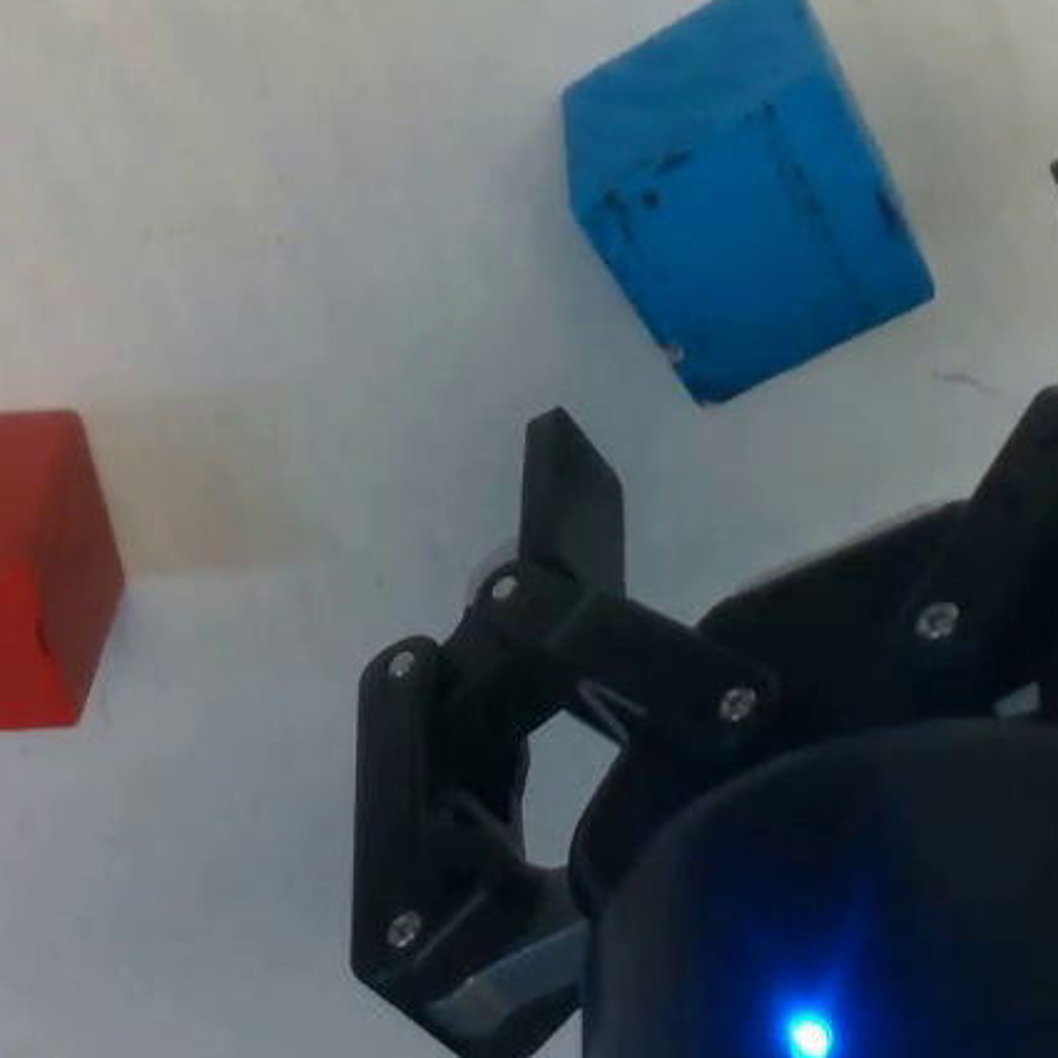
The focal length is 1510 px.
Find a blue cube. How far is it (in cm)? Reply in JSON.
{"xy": [745, 180], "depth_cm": 25.2}
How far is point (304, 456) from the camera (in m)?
0.34
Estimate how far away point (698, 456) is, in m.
0.35
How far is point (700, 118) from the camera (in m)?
0.25
